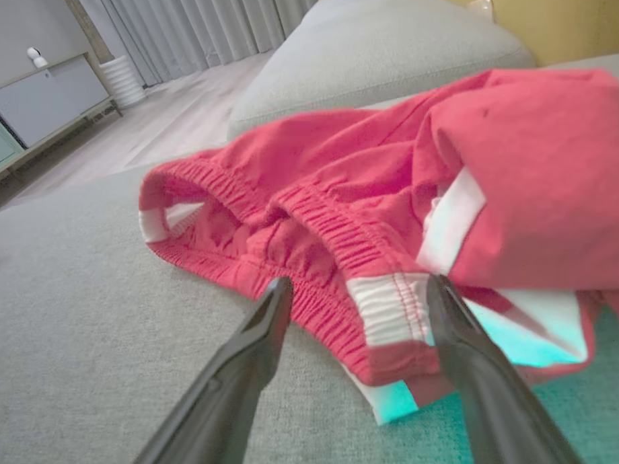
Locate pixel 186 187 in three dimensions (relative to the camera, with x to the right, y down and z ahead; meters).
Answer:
(-0.069, -0.024, 0.201)

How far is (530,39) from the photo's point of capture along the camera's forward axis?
54.8cm

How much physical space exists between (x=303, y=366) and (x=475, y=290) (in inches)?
2.89

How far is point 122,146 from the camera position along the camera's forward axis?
7.129 feet

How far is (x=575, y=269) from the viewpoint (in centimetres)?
7.9

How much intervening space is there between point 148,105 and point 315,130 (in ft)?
10.758

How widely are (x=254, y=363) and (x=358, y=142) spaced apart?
0.144 meters

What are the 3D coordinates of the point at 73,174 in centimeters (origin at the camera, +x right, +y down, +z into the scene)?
(-131.5, -31.7, 203.7)

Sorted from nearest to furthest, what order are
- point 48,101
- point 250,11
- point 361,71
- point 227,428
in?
point 227,428
point 361,71
point 48,101
point 250,11

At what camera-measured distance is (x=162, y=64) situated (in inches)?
148.89

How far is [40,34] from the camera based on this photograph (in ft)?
9.266

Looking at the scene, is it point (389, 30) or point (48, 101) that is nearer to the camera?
point (389, 30)

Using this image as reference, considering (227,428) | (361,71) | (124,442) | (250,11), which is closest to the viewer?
(227,428)

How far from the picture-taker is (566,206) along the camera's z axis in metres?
0.076

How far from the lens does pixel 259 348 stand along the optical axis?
0.082 metres

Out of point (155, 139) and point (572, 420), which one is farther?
point (155, 139)

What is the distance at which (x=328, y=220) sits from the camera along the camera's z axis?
0.121 metres

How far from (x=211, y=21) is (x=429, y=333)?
13.397 ft

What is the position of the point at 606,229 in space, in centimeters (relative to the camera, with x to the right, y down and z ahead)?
(7.4, -0.1, 7.3)

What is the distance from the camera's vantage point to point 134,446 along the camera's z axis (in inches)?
5.21

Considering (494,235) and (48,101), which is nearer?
(494,235)

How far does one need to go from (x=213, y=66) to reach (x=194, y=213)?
13.108 ft
